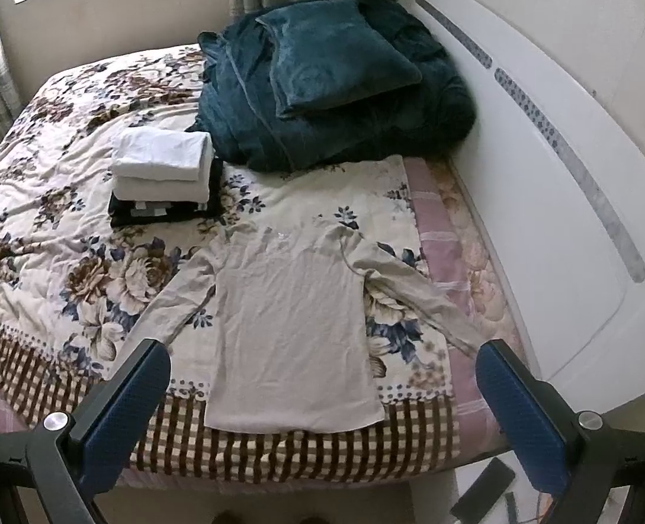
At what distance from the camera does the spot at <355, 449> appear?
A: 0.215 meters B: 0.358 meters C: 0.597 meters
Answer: C
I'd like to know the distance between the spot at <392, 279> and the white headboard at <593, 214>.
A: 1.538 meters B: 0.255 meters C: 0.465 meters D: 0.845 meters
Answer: C
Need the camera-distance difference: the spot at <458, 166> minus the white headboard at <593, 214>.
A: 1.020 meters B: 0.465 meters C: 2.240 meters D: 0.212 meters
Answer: B
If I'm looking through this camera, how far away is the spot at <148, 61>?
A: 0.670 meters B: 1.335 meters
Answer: B
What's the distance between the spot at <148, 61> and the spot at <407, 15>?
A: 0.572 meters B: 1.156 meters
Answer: B
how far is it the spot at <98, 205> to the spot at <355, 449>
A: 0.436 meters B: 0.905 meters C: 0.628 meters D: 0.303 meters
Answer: B
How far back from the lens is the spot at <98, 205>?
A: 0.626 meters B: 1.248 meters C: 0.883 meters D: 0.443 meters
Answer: C
